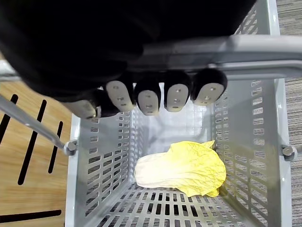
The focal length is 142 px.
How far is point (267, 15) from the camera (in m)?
0.155
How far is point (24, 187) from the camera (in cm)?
33.0
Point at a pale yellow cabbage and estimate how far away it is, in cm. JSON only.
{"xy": [184, 168], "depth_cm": 30.0}
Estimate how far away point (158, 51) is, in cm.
6.5
